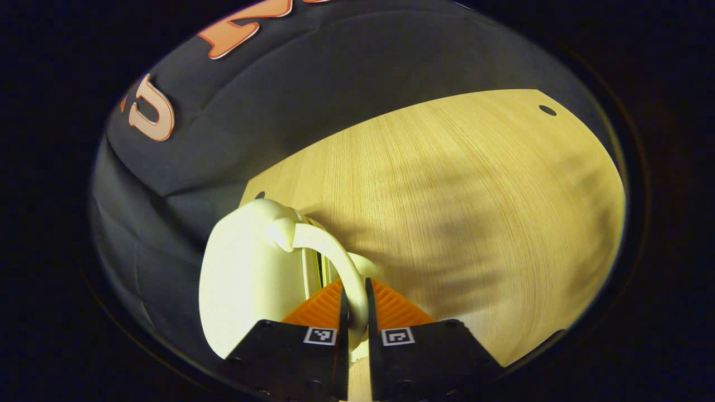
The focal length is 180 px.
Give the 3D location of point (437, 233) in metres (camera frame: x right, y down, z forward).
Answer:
(0.120, 0.049, 0.244)

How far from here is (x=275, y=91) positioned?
273mm

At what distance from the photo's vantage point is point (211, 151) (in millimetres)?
373

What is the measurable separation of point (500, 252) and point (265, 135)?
0.555m

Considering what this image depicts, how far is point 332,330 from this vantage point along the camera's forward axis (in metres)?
0.069

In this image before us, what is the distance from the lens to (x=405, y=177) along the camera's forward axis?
0.327 metres

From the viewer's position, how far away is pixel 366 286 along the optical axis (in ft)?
0.410

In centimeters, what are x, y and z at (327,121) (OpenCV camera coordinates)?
(-7.0, -22.5, 38.4)

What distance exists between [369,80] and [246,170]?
0.466 meters

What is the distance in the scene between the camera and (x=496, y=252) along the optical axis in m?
0.186

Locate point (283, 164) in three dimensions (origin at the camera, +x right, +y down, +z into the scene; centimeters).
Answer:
(-23.3, -14.5, 52.4)

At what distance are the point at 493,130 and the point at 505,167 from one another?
0.412 feet

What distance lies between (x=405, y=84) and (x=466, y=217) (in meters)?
0.331

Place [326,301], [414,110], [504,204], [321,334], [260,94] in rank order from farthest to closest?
[414,110] → [260,94] → [504,204] → [326,301] → [321,334]

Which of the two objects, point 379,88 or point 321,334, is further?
point 379,88

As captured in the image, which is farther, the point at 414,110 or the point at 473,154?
the point at 414,110

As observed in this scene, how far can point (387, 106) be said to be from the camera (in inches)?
14.16

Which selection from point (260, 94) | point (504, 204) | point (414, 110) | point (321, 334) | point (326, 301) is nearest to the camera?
point (321, 334)

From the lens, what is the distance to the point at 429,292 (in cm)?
20.6

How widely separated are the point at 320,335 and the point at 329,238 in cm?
9.0

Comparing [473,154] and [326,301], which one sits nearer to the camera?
[326,301]

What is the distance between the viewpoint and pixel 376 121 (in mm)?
425

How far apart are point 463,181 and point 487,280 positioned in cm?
18.5
